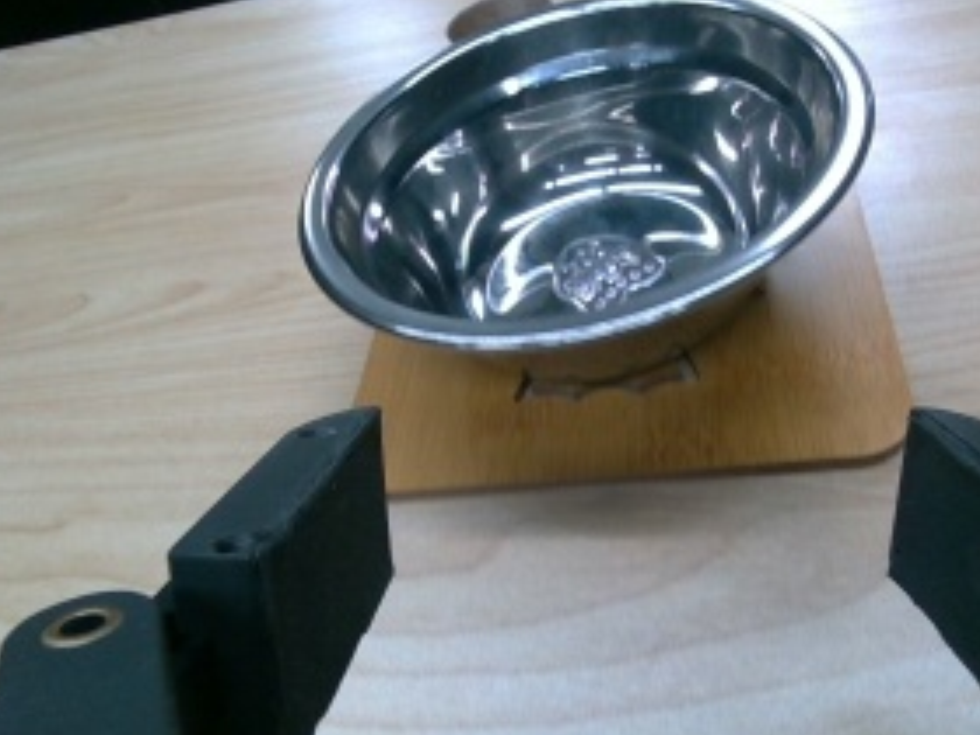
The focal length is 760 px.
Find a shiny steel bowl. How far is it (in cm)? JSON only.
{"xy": [561, 194], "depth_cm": 22.5}
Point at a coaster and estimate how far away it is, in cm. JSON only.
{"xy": [796, 400], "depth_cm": 17.5}
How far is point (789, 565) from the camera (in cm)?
15.6
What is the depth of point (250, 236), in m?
0.278
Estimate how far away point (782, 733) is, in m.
0.137
